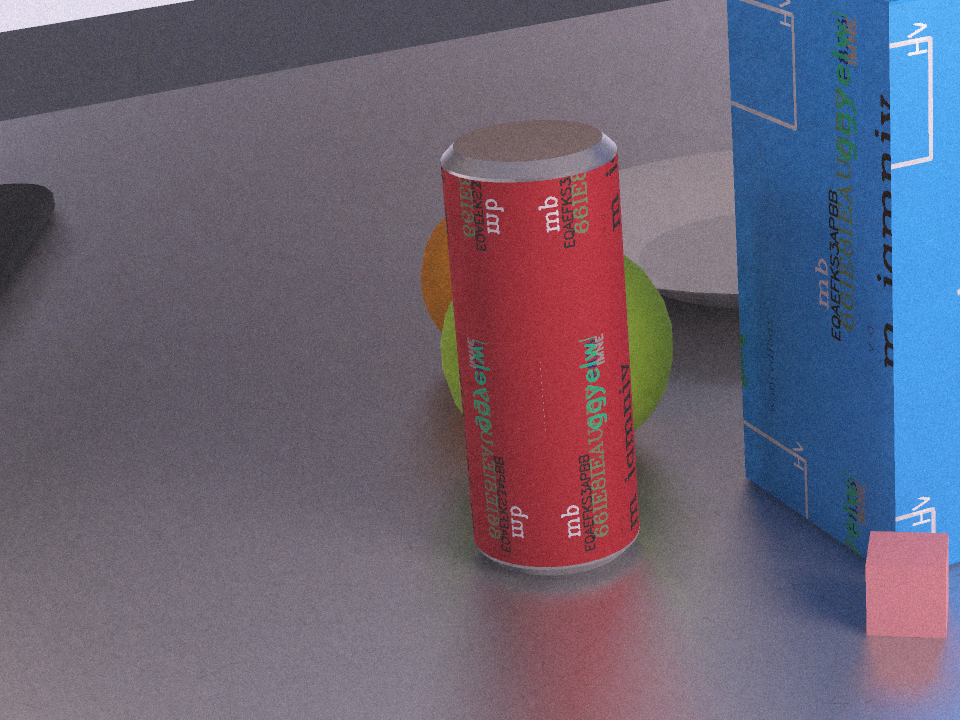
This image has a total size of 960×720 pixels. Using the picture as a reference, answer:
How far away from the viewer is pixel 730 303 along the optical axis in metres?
0.897

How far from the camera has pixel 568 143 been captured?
662 mm

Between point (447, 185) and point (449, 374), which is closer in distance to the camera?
point (447, 185)

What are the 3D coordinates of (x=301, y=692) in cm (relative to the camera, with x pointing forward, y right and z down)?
(64.0, -5.1, 9.5)

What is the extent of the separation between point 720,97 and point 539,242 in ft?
1.912

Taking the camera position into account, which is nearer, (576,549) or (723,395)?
(576,549)

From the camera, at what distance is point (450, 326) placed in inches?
29.99

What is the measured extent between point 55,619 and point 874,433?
258 mm

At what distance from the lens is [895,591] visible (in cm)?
63.8

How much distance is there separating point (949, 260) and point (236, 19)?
14.983 ft

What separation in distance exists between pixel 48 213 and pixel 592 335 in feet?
1.629

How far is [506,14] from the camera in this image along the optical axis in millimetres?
4923

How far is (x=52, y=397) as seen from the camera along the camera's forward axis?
0.873 metres

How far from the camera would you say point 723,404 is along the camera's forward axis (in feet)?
2.669

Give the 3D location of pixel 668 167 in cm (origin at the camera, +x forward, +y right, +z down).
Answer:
(103.1, 8.7, -8.9)

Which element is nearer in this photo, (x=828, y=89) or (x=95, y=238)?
(x=828, y=89)

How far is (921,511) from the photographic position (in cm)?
66.9
